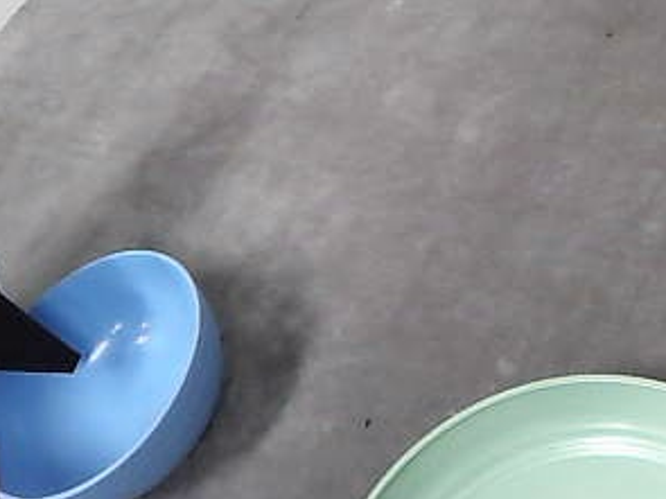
Tell me the distance from the viewpoint to the point at (561,46). (in meters) Round it. Digits only.

0.54

Tell me the distance from the viewpoint to the point at (64,240). (in meters) Round it. Digits only.

0.66

Tell me the distance from the viewpoint to the point at (80,276). (in meters) Round it. Digits only.

0.54

Tell me the distance from the viewpoint to the point at (432,301). (in meters) Round it. Digits only.

0.48

Tell me the distance from the viewpoint to the point at (215,389). (in meters) Round it. Digits only.

0.49

Tell me the distance from the viewpoint to the point at (217,220). (in meters) Round it. Digits only.

0.60

What's the depth to the point at (323,188) (meters)? Round it. Digits only.

0.57

How far does the point at (215,389) sit from the point at (217,220) (meters)? Round it. Digits only.

0.14

